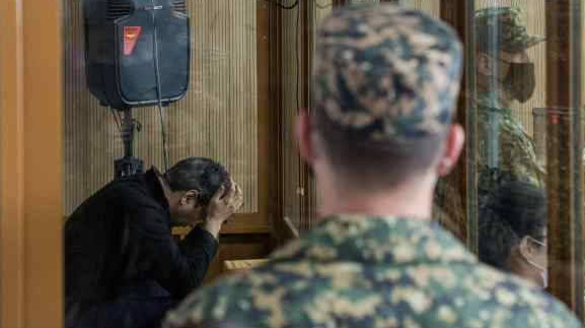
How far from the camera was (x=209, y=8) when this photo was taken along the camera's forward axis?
2.69m

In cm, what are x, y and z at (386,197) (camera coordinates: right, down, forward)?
(11, 4, 110)

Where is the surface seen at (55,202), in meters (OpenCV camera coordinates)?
(-0.66, 0.11, 2.64)

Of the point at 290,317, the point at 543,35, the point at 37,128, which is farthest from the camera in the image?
the point at 37,128

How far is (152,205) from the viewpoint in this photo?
269 cm

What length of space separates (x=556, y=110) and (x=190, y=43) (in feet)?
3.54

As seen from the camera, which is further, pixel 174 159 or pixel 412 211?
pixel 174 159

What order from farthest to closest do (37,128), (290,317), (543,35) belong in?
(37,128)
(543,35)
(290,317)

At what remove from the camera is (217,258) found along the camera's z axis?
8.93 feet

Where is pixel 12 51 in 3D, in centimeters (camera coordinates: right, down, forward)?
(-77, -31, 259)

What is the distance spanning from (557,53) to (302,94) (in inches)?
32.2

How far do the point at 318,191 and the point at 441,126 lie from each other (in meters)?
1.55

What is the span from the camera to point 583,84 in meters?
2.11

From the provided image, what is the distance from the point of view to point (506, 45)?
2.24 metres

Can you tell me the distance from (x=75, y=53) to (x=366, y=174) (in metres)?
1.72

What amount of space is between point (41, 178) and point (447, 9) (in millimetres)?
1201

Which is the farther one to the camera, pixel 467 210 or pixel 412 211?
pixel 467 210

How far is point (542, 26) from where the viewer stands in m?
2.16

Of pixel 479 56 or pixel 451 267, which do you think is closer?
pixel 451 267

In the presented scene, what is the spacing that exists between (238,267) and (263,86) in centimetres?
52

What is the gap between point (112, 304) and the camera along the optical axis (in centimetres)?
269

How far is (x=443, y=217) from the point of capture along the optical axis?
2.34 meters

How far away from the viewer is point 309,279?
1052 millimetres
